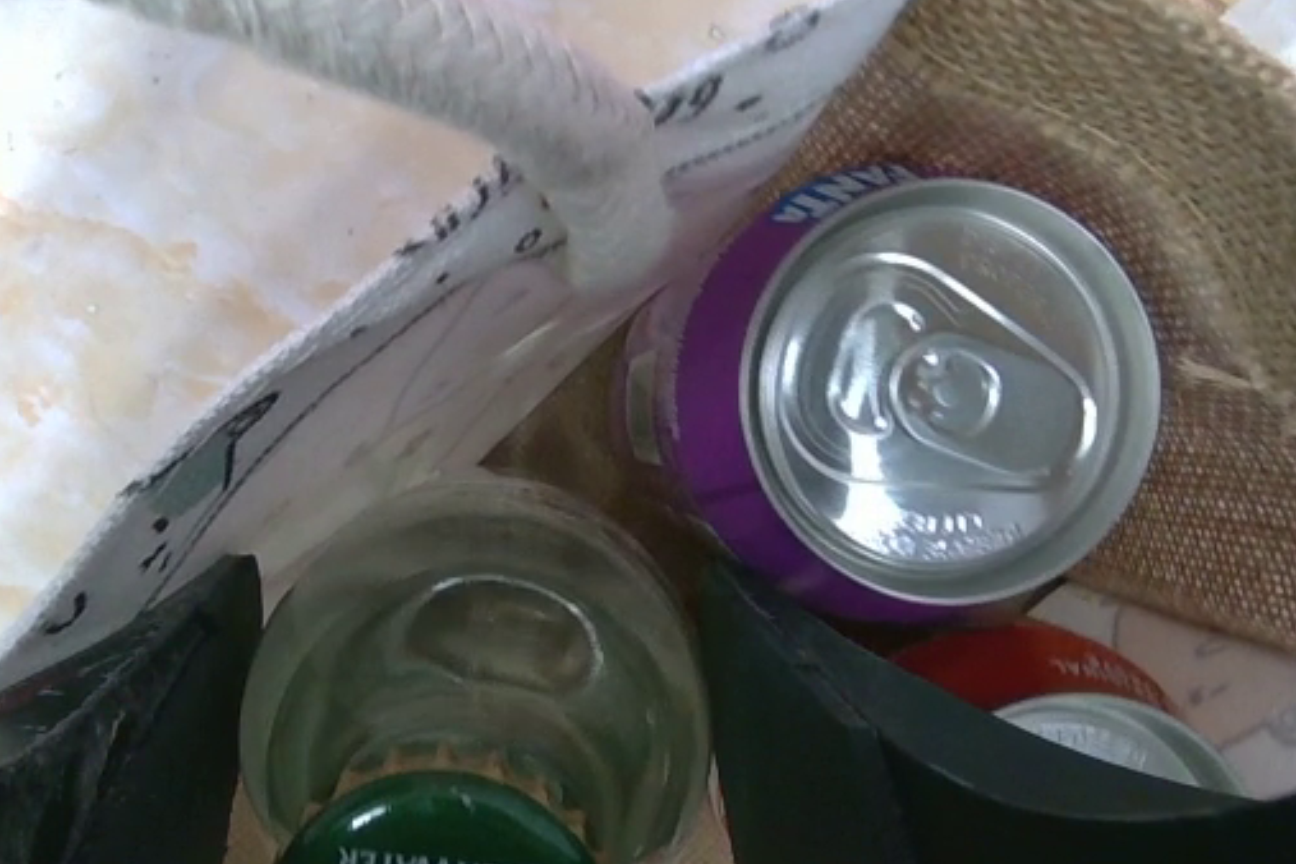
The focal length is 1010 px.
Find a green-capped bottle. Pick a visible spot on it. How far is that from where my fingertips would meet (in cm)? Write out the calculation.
Where the fingertips would meet: at (488, 582), depth ≈ 14.9 cm
Green-capped bottle: at (476, 706), depth ≈ 11.3 cm
Forward = object depth − fingertip depth = 11.3 − 14.9 = -3.6 cm
Right of the fingertips ≈ 0.0 cm
Down from the fingertips ≈ 0.9 cm
Straight-line distance = √(forward² + right² + down²) = √((-3.6)² + 0.0² + 0.9²) = 3.7 cm
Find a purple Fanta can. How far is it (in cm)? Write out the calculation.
Position in the image: (898, 392)
Edge pixels: (733, 555), (1082, 228)
Span in the image = √((1082 − 733)² + (555 − 228)²) = 478 px
Physical span ≈ 5.8 cm
Distance = focal length × physical span ÷ span in the image = 1010 × 5.8 ÷ 478 = 12.3 cm
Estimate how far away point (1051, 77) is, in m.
0.102
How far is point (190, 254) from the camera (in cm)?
24.1
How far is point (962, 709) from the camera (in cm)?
9.2
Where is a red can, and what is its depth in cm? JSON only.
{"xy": [1021, 660], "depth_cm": 13.4}
